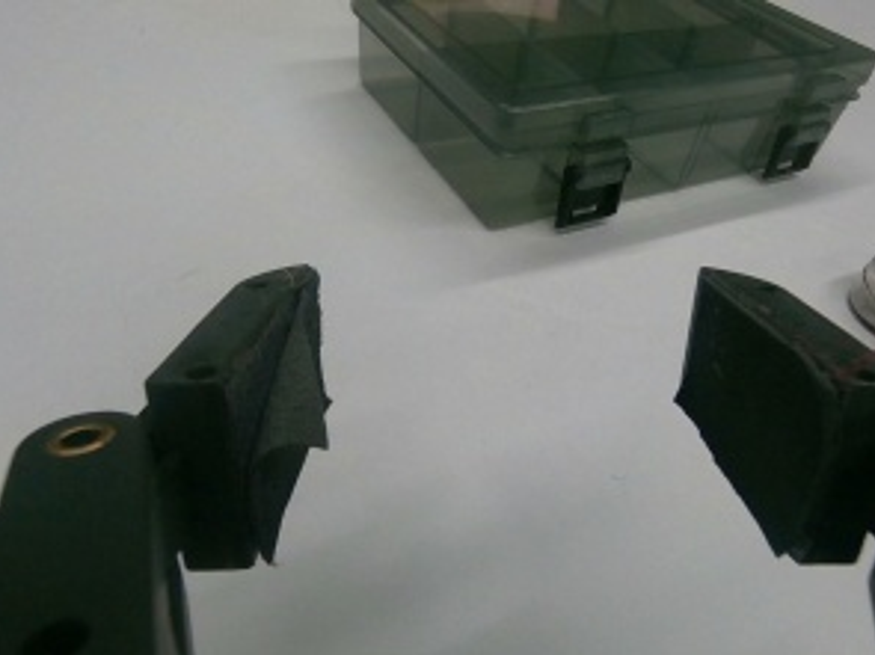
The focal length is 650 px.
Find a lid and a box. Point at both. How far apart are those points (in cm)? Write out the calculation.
Lid: at (556, 72), depth ≈ 23.3 cm
Box: at (579, 105), depth ≈ 21.4 cm
Difference across the image ≈ 2.0 cm
Depth difference = 23.3 - 21.4 = 1.9 cm
Distance = √(difference across the image² + depth difference²) = √(2.0² + 1.9²) = 2.8 cm
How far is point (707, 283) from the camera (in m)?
0.103
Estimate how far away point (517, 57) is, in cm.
24.0
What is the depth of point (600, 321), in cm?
21.3
